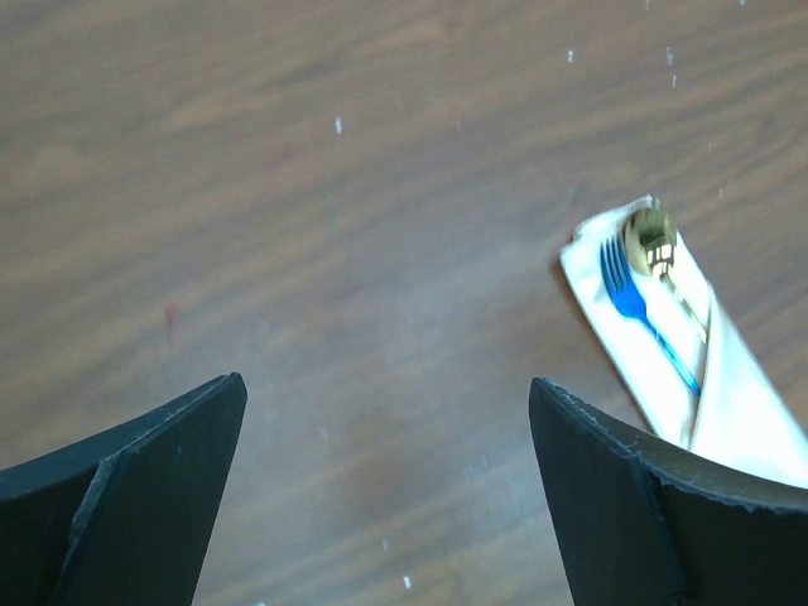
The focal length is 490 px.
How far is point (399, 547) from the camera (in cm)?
30.3
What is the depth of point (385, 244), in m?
0.341
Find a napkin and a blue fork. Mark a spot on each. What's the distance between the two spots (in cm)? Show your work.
Napkin: at (739, 426), depth: about 32.1 cm
Blue fork: at (615, 270), depth: about 33.1 cm
Gap in the image plane: about 13.0 cm
Depth gap = 33.1 - 32.1 = 1.0 cm
Total distance = sqrt(gap in the image plane^2 + depth gap^2) = sqrt(13.0^2 + 1.0^2) = 13.0 cm
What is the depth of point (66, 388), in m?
0.306
